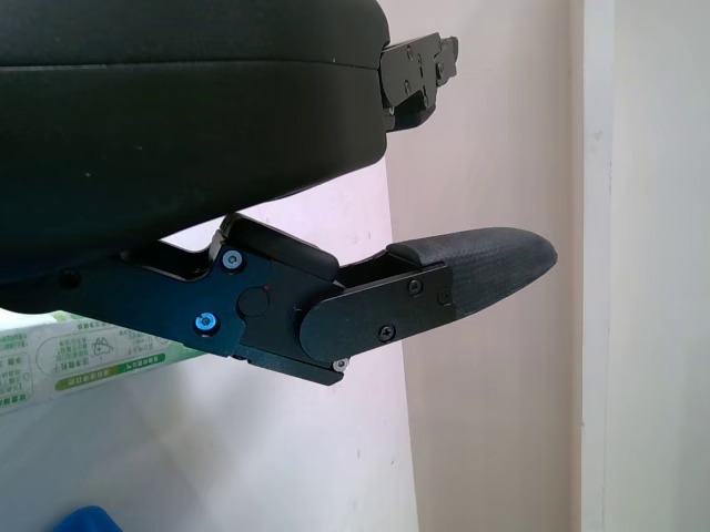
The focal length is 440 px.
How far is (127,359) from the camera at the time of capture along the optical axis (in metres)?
0.17

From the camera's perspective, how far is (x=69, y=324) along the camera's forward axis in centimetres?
15.3

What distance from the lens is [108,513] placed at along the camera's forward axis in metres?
0.19

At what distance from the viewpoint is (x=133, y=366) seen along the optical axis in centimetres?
17.7

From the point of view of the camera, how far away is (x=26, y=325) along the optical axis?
14.2cm
